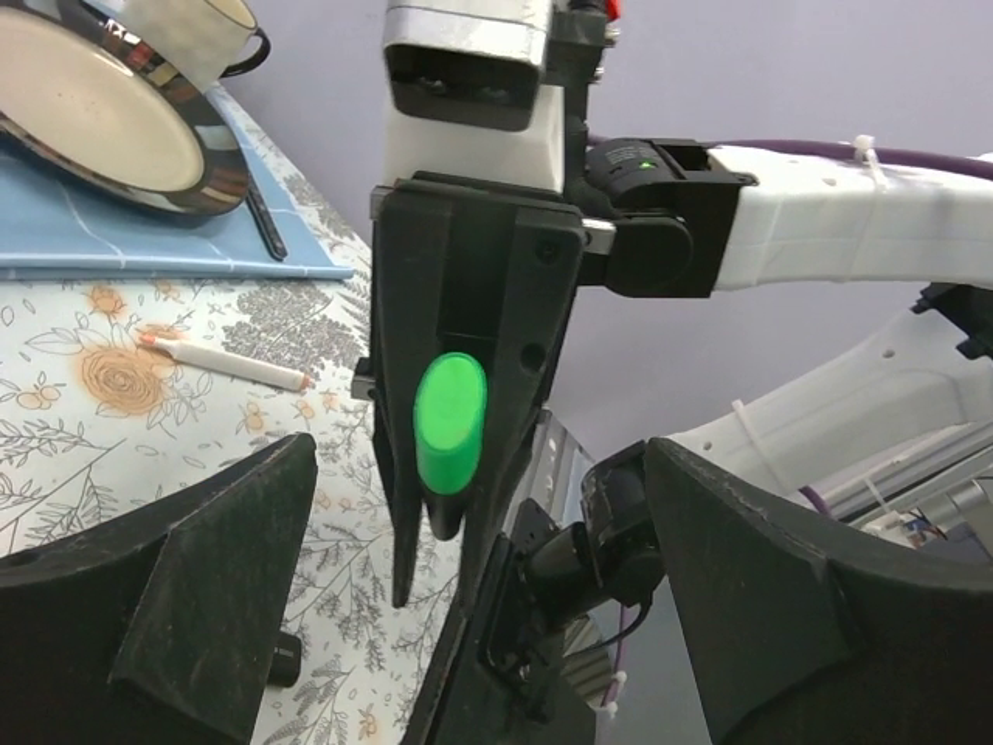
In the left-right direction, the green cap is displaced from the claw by 6 mm to the left.
